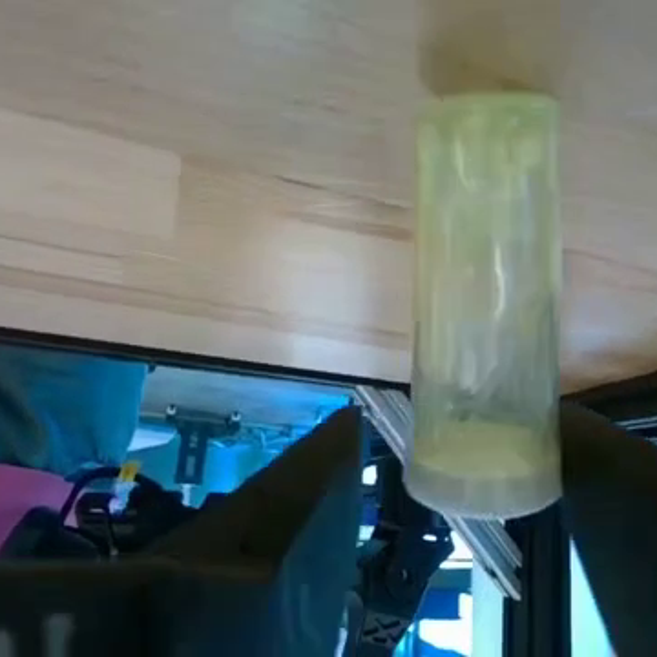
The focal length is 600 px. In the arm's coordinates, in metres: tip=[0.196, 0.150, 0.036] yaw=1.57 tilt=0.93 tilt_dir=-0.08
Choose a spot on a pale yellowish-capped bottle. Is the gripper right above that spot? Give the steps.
Pale yellowish-capped bottle: pixel (488, 302)
Going straight down, the gripper lands at: (488, 196)
Error right in the picture ≈ -0.001 m
Error up in the picture ≈ 0.022 m, ignoring height (the point only appears below the landing spot because of the viewpoint)
Picture right, in the arm's axes = (cos(yaw), sin(yaw)) = (cos(1.57), sin(1.57)) = (0.001, 1.000)
Picture up, in the arm's axes = (-sin(yaw), cos(yaw)) = (-1.000, 0.001)
Move = error right × picture right + error up × picture up = -0.001 × (0.001, 1.000) + 0.022 × (-1.000, 0.001) = (-0.022, -0.001) m
Goal = tip + move = (0.196, 0.150) + (-0.022, -0.001) = (0.174, 0.149) m
Length of the move = √((-0.022)² + (-0.001)²) = 0.022 m
Lined up (within 0.02 m)? 0.022 ≥ 0.02, so no
